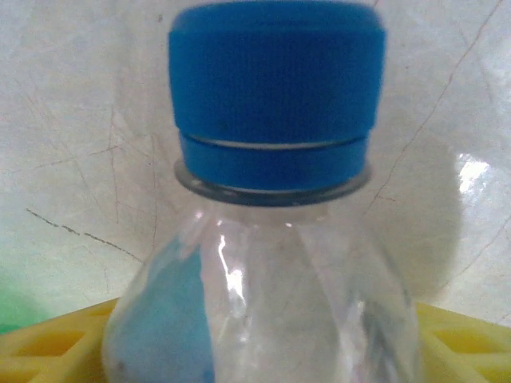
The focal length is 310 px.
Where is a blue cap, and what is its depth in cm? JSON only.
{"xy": [275, 80], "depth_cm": 6.4}
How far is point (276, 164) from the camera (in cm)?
7.4
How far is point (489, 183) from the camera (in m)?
0.074
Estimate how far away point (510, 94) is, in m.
0.065
